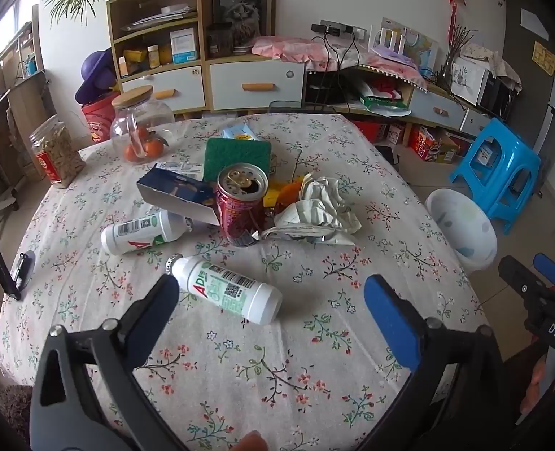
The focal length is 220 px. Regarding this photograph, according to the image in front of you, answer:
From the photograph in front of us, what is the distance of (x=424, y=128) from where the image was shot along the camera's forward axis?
0.939 metres

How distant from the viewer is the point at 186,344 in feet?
0.574

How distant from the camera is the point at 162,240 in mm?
229

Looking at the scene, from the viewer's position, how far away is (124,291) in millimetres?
196

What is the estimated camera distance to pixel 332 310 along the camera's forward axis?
0.677 feet

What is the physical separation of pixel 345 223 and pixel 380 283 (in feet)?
0.513

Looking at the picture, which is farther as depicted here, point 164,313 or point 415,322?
point 164,313

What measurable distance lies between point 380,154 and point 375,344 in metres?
0.356

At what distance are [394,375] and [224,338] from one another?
169mm

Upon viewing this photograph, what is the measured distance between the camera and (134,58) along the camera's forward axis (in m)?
0.558

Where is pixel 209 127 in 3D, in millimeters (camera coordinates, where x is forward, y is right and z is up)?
(427, -146, 208)

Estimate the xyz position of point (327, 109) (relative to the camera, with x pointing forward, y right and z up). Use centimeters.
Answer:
(84.5, 21.6, 49.2)

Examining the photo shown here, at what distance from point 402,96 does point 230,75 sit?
825 mm

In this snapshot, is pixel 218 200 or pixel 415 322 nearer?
pixel 415 322

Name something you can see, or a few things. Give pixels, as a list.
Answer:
- snack jar [57, 156]

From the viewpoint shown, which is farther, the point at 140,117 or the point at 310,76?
the point at 310,76

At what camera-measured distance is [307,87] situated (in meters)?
0.773

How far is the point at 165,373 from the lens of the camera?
0.151 meters
